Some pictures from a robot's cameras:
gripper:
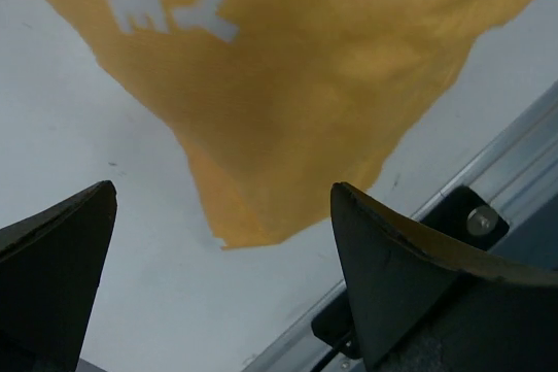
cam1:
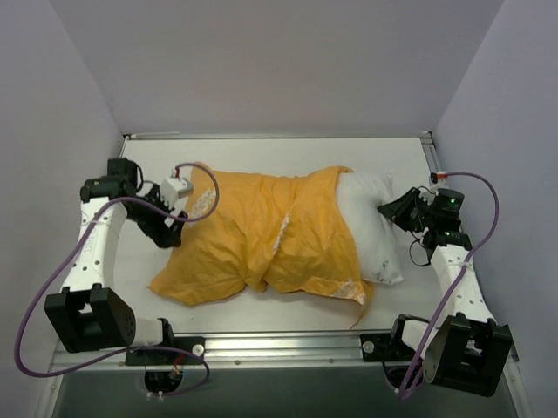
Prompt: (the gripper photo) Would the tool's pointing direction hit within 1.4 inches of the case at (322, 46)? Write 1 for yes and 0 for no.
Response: 0

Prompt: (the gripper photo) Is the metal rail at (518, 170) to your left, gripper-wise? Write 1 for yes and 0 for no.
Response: 0

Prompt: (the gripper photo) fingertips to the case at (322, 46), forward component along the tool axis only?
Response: 5.8 inches

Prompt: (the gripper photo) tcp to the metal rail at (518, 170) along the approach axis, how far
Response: 4.8 inches

